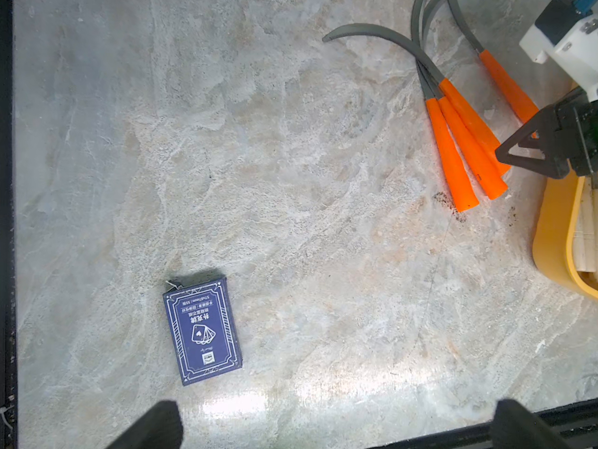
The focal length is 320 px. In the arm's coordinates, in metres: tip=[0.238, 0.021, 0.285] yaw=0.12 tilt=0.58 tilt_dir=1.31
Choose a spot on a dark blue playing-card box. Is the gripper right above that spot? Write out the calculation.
Dark blue playing-card box: at (204, 329)
Going straight down, the gripper lands at: (278, 293)
Gap right in the picture ≈ -0.075 m
Gap up in the picture ≈ -0.029 m
Picture right, in the arm's axes = (cos(yaw), sin(yaw)) = (cos(0.12), sin(0.12)) = (0.993, 0.120)
Picture up, in the arm's axes = (-sin(yaw), cos(yaw)) = (-0.120, 0.993)
Move = gap right × picture right + gap up × picture up = -0.075 × (0.993, 0.120) + (-0.029) × (-0.120, 0.993) = (-0.071, -0.038) m
Target = tip + move = (0.238, 0.021) + (-0.071, -0.038) = (0.167, -0.017) m
Length of the move = √((-0.071)² + (-0.038)²) = 0.081 m
Lined up (within 0.02 m)? 0.081 ≥ 0.02, so no
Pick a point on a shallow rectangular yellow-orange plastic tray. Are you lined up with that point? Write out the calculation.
Shallow rectangular yellow-orange plastic tray: at (550, 247)
Going straight down, the gripper lands at: (278, 293)
Gap right in the picture ≈ 0.345 m
Gap up in the picture ≈ 0.049 m
Picture right, in the arm's axes = (cos(yaw), sin(yaw)) = (cos(0.12), sin(0.12)) = (0.993, 0.120)
Picture up, in the arm's axes = (-sin(yaw), cos(yaw)) = (-0.120, 0.993)
Move = gap right × picture right + gap up × picture up = 0.345 × (0.993, 0.120) + 0.049 × (-0.120, 0.993) = (0.337, 0.090) m
Target = tip + move = (0.238, 0.021) + (0.337, 0.090) = (0.575, 0.111) m
Length of the move = √(0.337² + 0.090²) = 0.349 m
Lined up (within 0.02 m)? 0.349 ≥ 0.02, so no
